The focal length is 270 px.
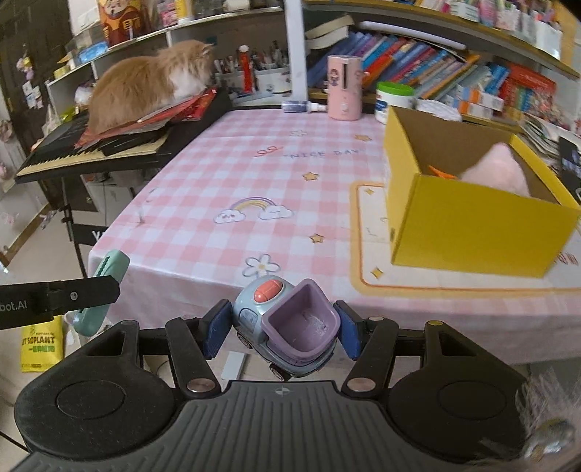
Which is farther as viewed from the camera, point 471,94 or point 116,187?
point 116,187

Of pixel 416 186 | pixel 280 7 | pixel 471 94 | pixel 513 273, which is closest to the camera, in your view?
pixel 416 186

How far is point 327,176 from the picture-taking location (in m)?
0.429

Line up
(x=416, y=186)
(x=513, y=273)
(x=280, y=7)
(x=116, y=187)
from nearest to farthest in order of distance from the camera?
(x=416, y=186), (x=513, y=273), (x=280, y=7), (x=116, y=187)

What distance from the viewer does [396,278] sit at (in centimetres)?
27.9

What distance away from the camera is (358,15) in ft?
1.868

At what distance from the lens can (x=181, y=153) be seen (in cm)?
53.7

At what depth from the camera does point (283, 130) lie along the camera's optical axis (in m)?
0.585

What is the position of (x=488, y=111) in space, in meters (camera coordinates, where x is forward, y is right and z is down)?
(0.587, 0.588, -0.369)

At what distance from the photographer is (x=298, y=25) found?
0.539 metres

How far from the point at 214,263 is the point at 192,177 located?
8.71 inches

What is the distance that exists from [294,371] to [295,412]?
0.204 ft

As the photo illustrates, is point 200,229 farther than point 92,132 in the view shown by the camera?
No

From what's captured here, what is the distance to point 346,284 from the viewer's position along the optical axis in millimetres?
277

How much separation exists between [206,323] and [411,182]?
8.06 inches

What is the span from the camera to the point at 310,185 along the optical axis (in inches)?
16.26

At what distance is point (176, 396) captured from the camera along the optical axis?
0.170 ft

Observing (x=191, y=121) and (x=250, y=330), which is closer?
(x=250, y=330)

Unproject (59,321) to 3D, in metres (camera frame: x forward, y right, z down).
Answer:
(0.945, -1.147, 0.422)

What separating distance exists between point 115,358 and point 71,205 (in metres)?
2.471

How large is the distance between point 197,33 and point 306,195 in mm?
854

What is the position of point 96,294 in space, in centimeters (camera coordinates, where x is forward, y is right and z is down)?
(13.3, -11.7, 3.5)

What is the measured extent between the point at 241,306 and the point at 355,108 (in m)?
0.624
